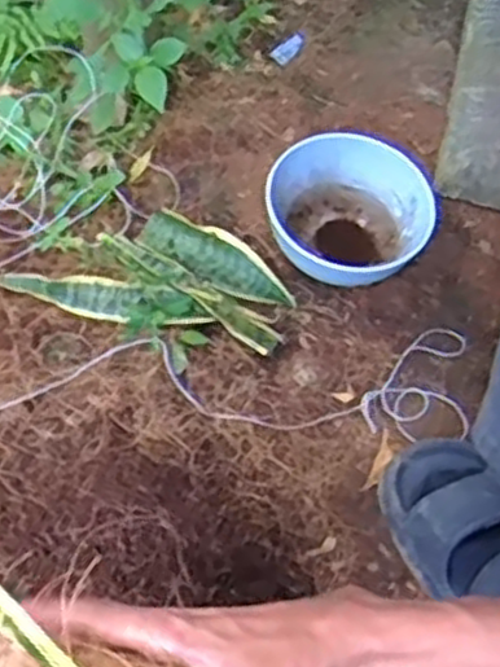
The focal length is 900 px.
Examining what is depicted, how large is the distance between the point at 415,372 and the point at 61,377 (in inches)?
11.91

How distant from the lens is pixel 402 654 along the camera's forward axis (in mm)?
424

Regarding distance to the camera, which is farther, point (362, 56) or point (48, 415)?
point (362, 56)

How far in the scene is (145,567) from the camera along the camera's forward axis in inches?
26.46

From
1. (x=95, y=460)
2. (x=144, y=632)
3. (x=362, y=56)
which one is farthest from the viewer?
(x=362, y=56)

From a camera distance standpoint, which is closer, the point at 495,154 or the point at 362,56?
the point at 495,154

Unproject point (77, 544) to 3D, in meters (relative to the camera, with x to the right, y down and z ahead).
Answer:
(-0.127, 0.154, 0.678)

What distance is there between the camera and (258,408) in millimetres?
763

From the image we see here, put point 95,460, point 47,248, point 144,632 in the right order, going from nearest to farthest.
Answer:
point 144,632
point 95,460
point 47,248

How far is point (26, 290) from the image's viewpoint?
0.792 m

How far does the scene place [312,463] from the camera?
0.741 meters

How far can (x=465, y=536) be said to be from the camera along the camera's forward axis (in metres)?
0.668

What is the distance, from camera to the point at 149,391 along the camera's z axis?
0.755 m

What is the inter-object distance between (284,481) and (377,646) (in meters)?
0.311

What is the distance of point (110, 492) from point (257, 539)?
0.116m

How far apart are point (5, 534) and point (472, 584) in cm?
34.2

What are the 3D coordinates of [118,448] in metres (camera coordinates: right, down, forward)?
(-0.103, 0.090, 0.721)

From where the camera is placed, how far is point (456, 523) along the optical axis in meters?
0.672

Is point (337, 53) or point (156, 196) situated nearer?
point (156, 196)

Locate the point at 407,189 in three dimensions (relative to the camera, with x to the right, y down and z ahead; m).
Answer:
(0.146, -0.134, 0.830)

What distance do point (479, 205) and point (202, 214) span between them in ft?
0.897

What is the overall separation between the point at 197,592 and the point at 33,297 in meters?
0.293

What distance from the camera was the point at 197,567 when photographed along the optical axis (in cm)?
66.9
